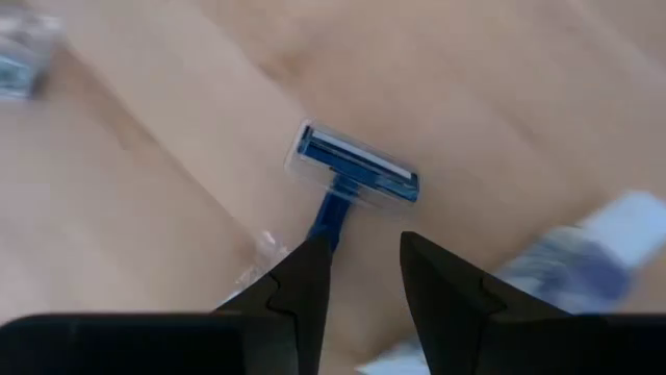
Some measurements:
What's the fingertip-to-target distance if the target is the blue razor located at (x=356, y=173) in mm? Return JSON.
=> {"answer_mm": 26}
